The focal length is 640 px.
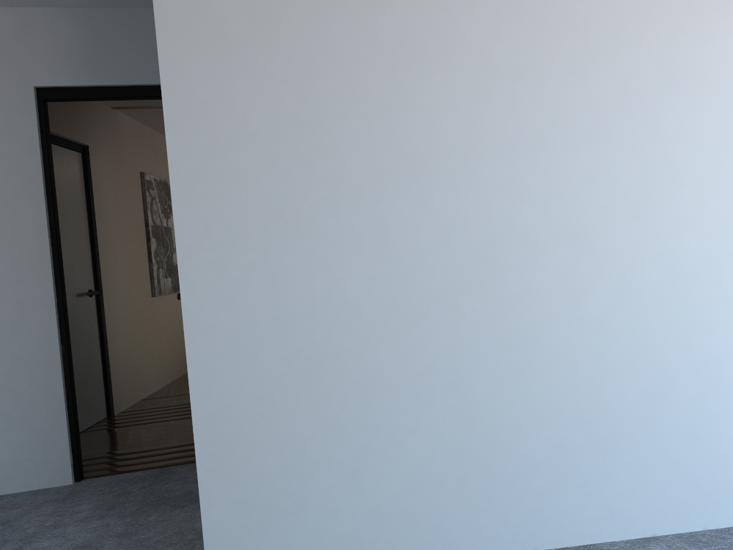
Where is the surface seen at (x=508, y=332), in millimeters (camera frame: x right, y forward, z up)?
(488, 2187, -199)

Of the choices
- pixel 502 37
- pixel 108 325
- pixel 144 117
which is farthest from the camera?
pixel 144 117

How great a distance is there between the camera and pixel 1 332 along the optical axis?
3.55 meters

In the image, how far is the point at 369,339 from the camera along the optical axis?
220cm

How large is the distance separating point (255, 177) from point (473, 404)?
3.49 ft

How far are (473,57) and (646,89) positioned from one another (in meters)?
0.62

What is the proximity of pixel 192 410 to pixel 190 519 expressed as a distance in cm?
93

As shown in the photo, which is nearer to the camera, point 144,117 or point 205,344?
point 205,344

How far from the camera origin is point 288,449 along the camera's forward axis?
222 cm

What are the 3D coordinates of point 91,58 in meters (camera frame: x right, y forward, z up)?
(-1.44, 3.58, 1.15)

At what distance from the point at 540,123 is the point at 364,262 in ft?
2.52

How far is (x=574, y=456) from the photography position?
2195 mm

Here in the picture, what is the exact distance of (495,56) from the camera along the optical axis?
7.08 ft

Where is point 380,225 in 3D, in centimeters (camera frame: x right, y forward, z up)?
(5, 219, 17)

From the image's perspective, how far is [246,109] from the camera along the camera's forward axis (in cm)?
219

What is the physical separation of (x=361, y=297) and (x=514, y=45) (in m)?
1.01

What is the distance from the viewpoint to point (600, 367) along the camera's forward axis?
2.18 meters

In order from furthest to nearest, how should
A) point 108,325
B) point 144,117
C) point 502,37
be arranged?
point 144,117
point 108,325
point 502,37

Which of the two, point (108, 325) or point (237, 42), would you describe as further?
point (108, 325)

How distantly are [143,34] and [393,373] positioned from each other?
2505 mm

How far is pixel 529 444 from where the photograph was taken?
86.5 inches

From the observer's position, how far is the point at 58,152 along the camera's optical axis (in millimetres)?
4813

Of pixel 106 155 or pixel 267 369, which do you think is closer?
pixel 267 369
